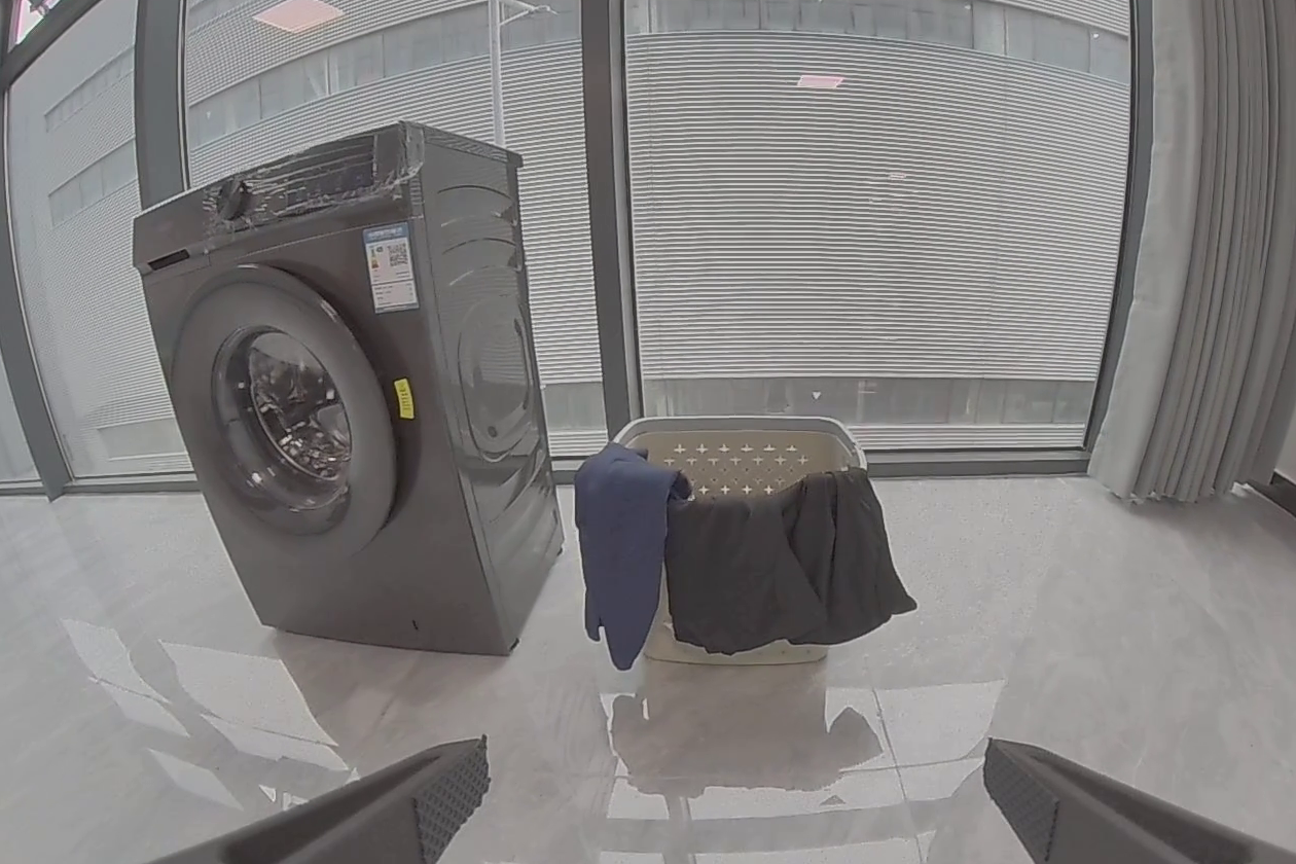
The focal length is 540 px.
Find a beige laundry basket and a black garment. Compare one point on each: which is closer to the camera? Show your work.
Beige laundry basket: at (724, 454), depth ≈ 95.6 cm
Black garment: at (799, 563), depth ≈ 71.3 cm
Comparison: 71.3 < 95.6
Closer: black garment
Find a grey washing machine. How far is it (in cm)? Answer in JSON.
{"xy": [340, 294], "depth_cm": 59.8}
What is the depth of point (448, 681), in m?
0.821
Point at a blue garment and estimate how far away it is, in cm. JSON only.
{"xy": [621, 492], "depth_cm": 68.9}
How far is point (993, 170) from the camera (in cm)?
122.8
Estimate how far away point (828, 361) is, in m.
1.455
